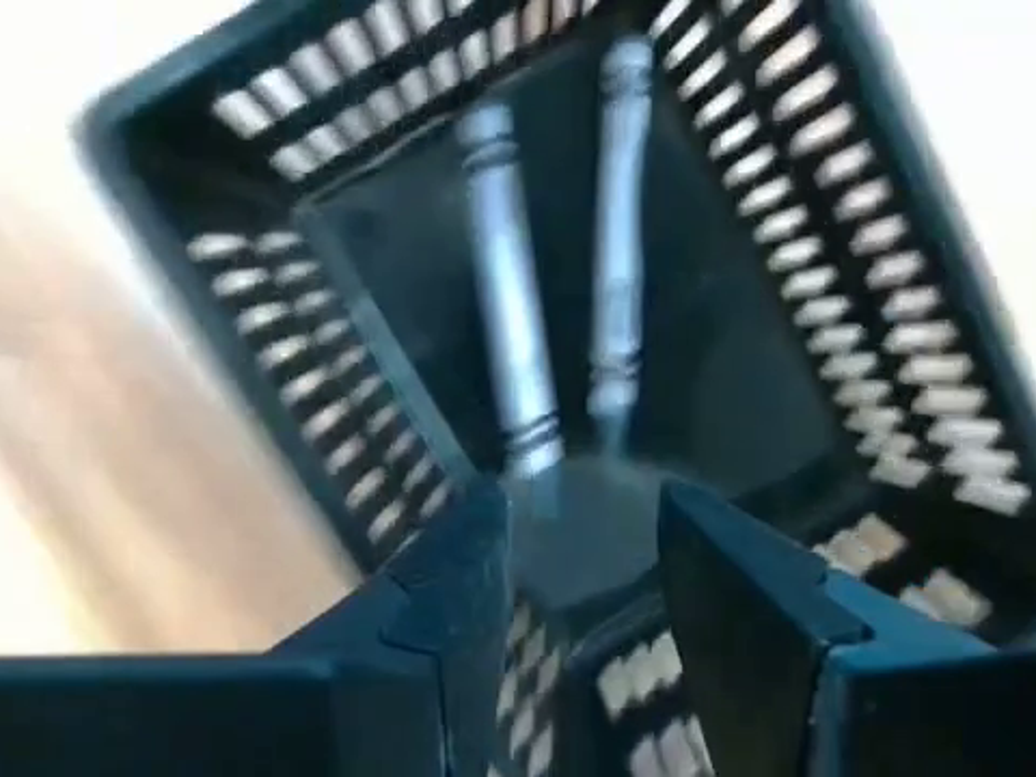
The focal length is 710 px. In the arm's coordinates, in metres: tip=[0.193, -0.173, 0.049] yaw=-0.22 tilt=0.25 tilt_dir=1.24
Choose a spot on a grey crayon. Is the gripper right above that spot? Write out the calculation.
Grey crayon: pixel (521, 365)
Where the gripper would land: (564, 443)
Gap right in the picture ≈ -0.010 m
Gap up in the picture ≈ 0.018 m
Picture right, in the arm's axes = (cos(yaw), sin(yaw)) = (cos(-0.22), sin(-0.22)) = (0.976, -0.218)
Picture up, in the arm's axes = (-sin(yaw), cos(yaw)) = (0.218, 0.976)
Move = gap right × picture right + gap up × picture up = -0.010 × (0.976, -0.218) + 0.018 × (0.218, 0.976) = (-0.006, 0.020) m
New position = tip + move = (0.193, -0.173) + (-0.006, 0.020) = (0.187, -0.153) m
Distance to move = √((-0.006)² + 0.020²) = 0.021 m
Lined up (within 0.02 m)? 0.021 ≥ 0.02, so no
